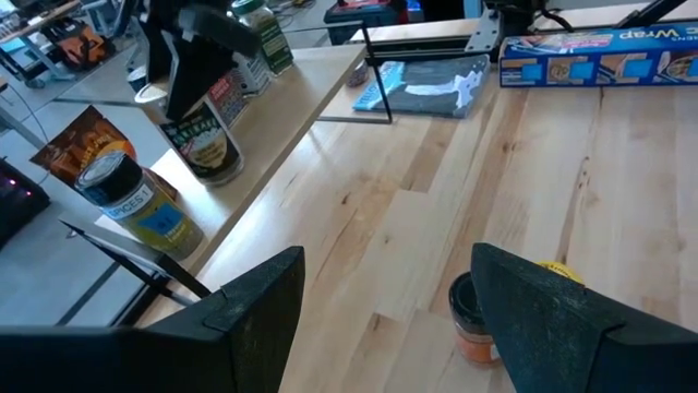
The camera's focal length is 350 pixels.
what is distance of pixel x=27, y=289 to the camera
197.9 cm
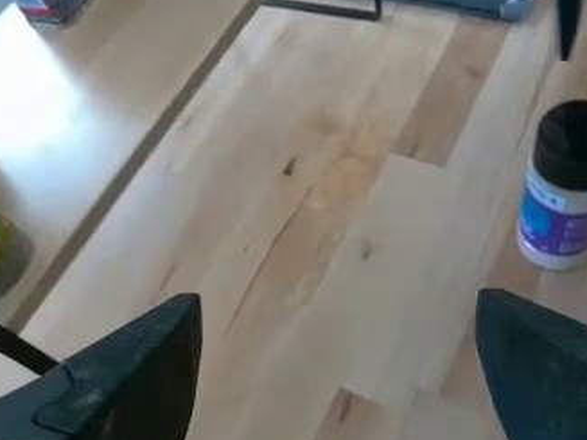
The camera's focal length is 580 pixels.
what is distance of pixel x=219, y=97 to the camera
53.4 cm
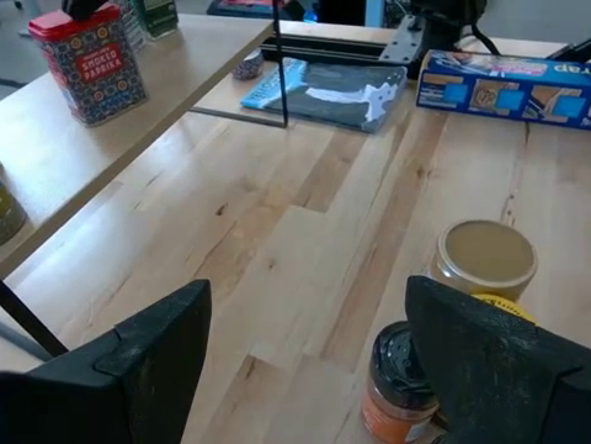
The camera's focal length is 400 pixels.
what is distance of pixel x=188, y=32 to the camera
46.0 cm
